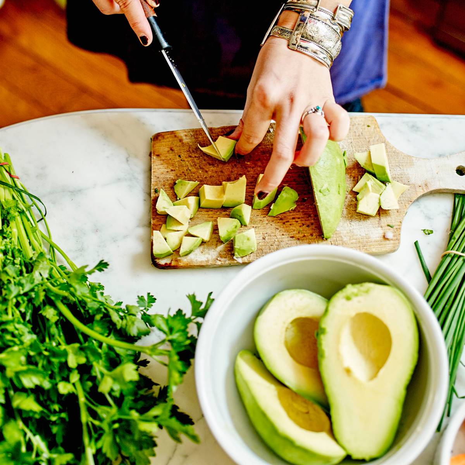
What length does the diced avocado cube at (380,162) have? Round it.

3 cm

